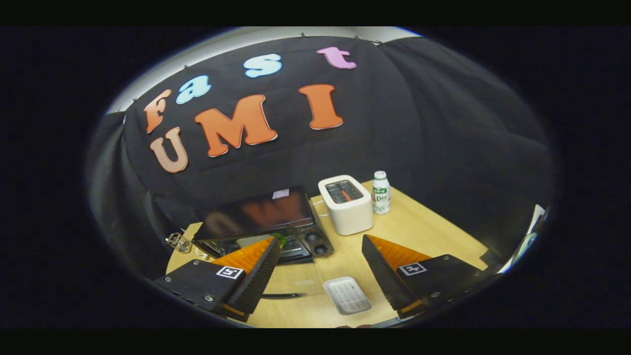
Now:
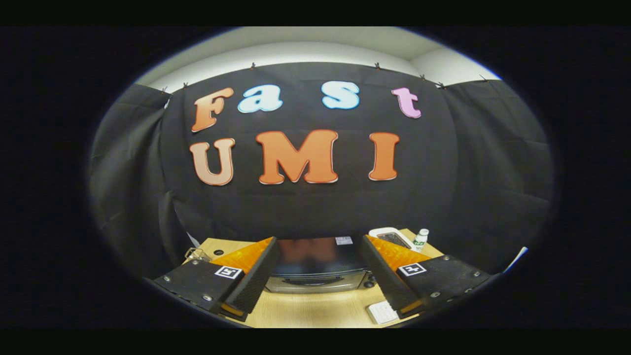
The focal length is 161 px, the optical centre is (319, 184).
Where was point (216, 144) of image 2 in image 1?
[167, 136]
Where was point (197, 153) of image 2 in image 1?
[156, 148]
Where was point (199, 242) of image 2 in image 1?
[185, 230]
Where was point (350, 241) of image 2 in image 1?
[286, 194]
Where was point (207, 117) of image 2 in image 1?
[155, 117]
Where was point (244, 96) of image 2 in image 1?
[180, 91]
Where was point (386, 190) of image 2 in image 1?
[336, 138]
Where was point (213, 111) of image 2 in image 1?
[158, 111]
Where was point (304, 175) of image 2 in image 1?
[245, 139]
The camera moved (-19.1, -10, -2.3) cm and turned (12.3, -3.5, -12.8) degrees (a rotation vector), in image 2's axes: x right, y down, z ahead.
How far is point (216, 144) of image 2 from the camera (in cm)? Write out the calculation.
In image 1: (167, 136)
Lens distortion: too large to triangulate
Estimated depth ≈ 68.8 cm
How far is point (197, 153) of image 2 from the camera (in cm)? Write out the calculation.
In image 1: (156, 148)
Lens distortion: too large to triangulate
Estimated depth ≈ 69.1 cm
